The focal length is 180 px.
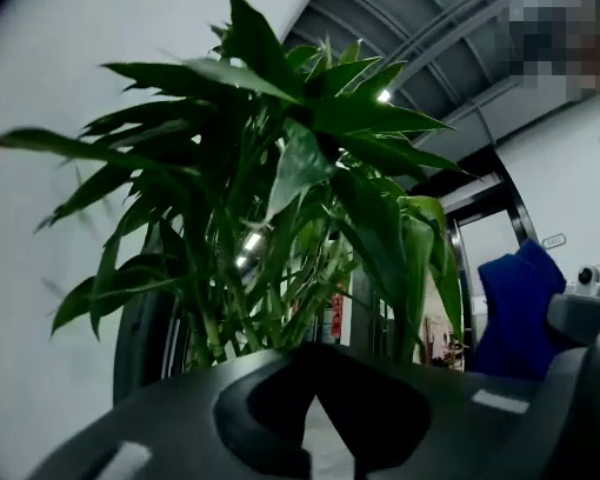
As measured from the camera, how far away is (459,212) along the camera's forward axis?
76.55 inches

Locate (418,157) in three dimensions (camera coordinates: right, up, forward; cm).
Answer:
(16.5, 12.3, 21.4)

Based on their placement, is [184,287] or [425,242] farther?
[184,287]

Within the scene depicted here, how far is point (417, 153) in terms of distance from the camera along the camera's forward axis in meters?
0.213

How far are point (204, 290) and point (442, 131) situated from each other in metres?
2.423

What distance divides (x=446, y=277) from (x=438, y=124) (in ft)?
0.698

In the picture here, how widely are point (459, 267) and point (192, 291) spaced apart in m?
2.736

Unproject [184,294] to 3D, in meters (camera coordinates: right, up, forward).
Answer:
(-0.160, -0.072, 0.215)

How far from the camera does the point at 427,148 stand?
168.6 centimetres

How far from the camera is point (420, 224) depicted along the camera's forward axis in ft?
0.542

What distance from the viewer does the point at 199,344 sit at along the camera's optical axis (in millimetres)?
207

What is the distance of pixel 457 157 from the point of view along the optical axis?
1.645 metres

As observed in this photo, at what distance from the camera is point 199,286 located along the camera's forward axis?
0.700 feet

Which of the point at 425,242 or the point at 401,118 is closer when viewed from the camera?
the point at 425,242

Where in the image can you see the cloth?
(521, 313)

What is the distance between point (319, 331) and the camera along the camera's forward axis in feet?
12.153

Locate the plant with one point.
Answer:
(279, 208)
